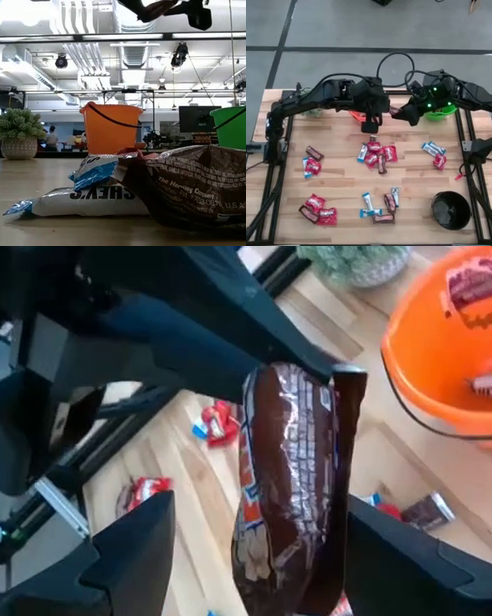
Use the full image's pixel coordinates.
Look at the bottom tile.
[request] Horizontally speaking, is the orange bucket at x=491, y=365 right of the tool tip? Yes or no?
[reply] yes
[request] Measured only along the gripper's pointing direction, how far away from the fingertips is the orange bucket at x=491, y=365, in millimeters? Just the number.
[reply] 292
